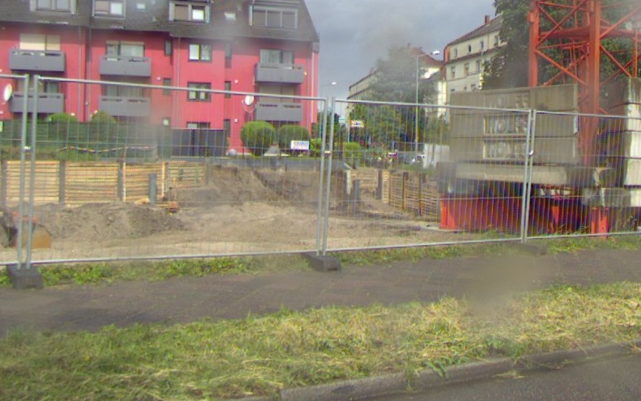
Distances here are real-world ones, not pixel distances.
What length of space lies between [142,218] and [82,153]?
1386cm

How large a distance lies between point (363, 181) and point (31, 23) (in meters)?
25.2

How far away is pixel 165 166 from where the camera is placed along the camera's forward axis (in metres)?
45.5

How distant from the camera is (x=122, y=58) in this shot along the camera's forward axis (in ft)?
182

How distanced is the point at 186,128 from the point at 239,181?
4518mm

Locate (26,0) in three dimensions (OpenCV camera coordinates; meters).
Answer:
(-20.30, -13.25, 54.37)

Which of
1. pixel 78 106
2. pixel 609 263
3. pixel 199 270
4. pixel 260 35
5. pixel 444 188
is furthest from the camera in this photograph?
pixel 260 35

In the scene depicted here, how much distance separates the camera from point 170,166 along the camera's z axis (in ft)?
150

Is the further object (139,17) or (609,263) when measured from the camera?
(139,17)

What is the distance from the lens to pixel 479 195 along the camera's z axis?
19520 millimetres

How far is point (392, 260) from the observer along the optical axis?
9467 millimetres

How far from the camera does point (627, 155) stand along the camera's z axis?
51.5ft

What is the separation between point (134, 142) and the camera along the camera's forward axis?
45584mm

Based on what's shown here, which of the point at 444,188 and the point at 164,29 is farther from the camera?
the point at 164,29

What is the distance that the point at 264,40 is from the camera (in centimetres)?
5953

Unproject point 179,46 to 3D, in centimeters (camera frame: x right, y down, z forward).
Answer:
(-1025, -1073, 5711)

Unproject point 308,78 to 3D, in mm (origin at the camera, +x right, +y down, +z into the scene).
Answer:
(-927, -9050, 60627)

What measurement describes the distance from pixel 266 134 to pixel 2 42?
787 inches

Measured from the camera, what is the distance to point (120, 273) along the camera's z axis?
28.1ft

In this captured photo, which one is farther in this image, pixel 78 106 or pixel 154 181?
pixel 78 106

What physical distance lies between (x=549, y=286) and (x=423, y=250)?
8.29 ft

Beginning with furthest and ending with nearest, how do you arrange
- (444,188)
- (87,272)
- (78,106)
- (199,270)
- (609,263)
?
(78,106) → (444,188) → (609,263) → (199,270) → (87,272)

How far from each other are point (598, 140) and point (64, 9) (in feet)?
146
